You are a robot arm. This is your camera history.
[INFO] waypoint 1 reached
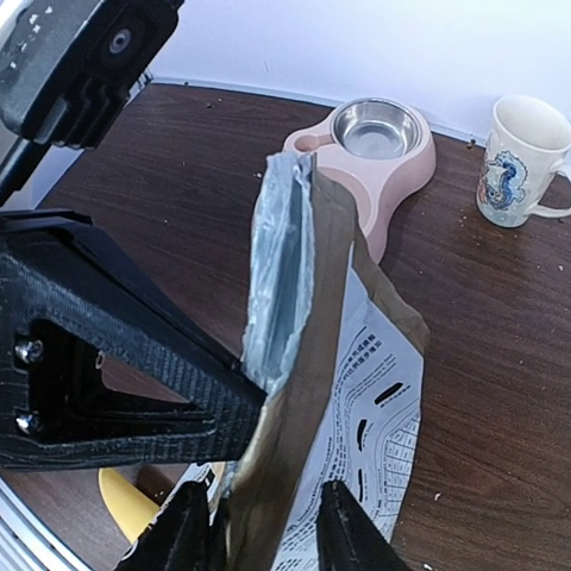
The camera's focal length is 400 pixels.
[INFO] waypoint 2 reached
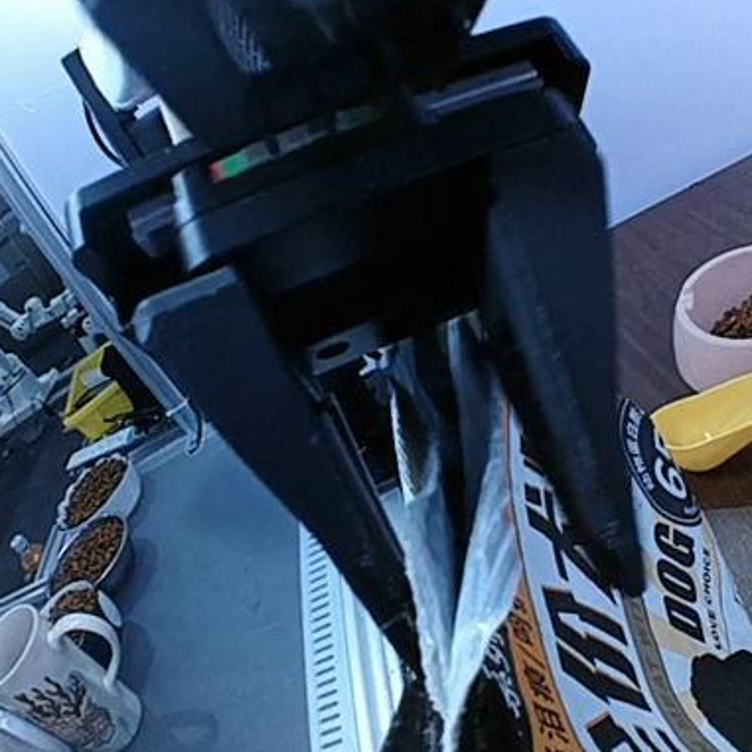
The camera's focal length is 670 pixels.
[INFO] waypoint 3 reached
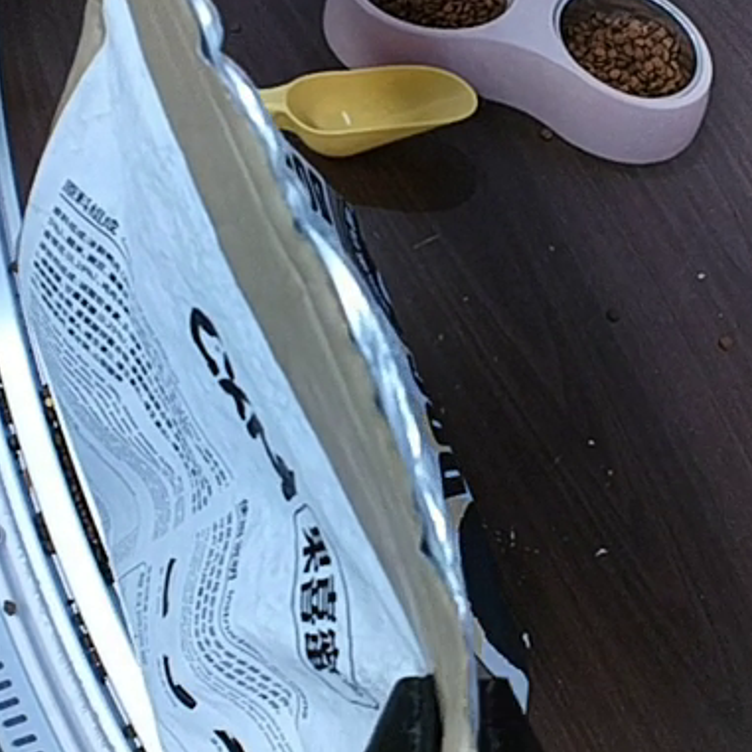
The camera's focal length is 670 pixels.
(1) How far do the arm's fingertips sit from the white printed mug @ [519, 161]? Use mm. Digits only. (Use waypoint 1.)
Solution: 397
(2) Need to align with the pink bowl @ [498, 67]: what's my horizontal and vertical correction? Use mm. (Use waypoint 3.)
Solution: right: 35, up: 88
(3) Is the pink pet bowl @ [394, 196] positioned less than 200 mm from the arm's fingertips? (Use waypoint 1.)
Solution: No.
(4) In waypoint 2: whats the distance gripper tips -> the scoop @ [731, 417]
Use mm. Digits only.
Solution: 401
